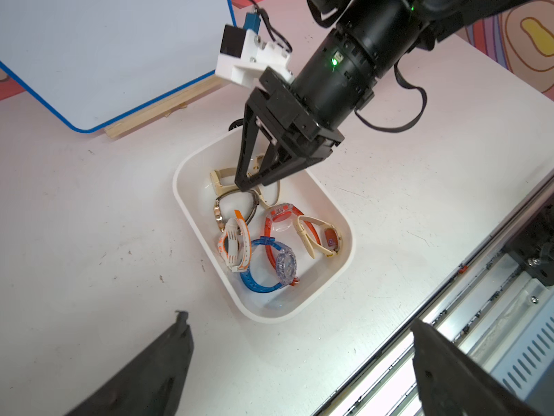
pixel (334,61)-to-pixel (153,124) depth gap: 270 millimetres
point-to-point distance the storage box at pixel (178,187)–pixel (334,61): 245 millimetres
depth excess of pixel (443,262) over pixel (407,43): 151 millimetres
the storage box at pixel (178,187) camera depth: 327 millimetres
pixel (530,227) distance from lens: 320 millimetres
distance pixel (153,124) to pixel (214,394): 414 millimetres
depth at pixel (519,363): 264 millimetres
